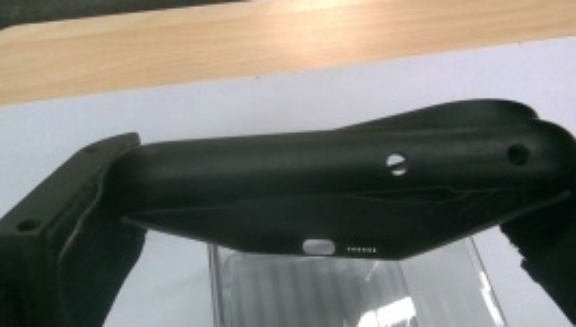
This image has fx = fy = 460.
> Estimate the camera's range to the surface at (x=461, y=48).
(A) 14.5 in
(B) 23.8 in
A
> Estimate the camera's range to the surface at (x=284, y=18).
(A) 25.7 in
(B) 14.7 in
B
> Estimate the camera's range to the surface at (x=461, y=163).
(A) 2.9 in
(B) 1.6 in
A
